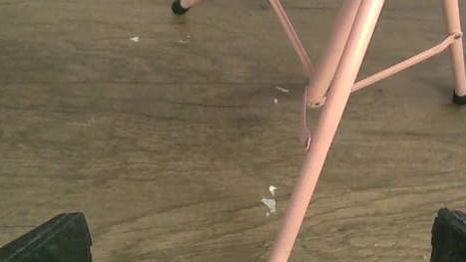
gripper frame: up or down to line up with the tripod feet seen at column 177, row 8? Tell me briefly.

Shift down.

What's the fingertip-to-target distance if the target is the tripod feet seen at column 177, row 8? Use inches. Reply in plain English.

Straight-line range from the fingertips to the tripod feet seen at column 177, row 8: 17.0 inches.

